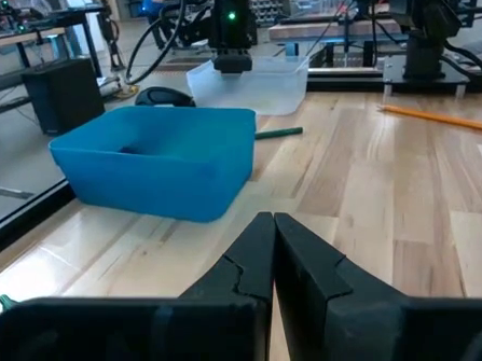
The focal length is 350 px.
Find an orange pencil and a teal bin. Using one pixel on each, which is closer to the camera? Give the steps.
Orange pencil: pixel (474, 124), depth ≈ 43.5 cm
Teal bin: pixel (151, 161), depth ≈ 30.0 cm
Comparison: 30.0 < 43.5
Answer: teal bin
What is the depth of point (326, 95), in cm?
61.7
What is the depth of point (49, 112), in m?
3.02
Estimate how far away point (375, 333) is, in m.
0.04
